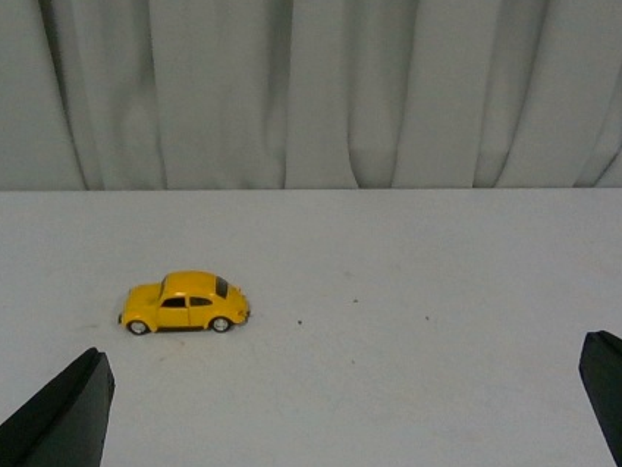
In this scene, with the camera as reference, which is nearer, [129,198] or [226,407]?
[226,407]

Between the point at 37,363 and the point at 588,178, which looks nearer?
the point at 37,363

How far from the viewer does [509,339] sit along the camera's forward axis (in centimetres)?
49.4

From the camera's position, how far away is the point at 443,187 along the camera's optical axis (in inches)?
26.63

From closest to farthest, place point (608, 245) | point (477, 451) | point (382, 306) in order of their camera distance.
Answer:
point (477, 451) < point (382, 306) < point (608, 245)

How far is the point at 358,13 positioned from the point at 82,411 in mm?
556

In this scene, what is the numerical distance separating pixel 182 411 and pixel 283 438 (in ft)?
0.250

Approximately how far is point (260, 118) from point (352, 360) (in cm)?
28.4

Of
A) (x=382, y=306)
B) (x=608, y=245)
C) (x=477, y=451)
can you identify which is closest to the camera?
(x=477, y=451)

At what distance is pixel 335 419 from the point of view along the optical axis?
16.43 inches

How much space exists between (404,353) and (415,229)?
216 mm

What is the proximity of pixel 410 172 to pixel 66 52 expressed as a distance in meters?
0.389

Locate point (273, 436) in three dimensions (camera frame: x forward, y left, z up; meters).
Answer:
(0.402, 0.026, -0.139)

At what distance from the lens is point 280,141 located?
2.093 ft

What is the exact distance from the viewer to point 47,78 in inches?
22.93

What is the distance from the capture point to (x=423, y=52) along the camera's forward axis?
58.8 cm

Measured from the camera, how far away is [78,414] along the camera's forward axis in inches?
3.40

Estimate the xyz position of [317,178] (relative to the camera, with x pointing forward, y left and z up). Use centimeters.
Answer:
(66.1, -0.7, 6.2)

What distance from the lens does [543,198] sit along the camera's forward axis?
730 millimetres

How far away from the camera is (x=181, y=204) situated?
698 mm

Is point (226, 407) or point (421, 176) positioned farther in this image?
point (421, 176)

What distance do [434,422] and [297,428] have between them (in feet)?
0.319

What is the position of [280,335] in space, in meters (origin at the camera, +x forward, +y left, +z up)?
(0.489, 0.025, -0.085)
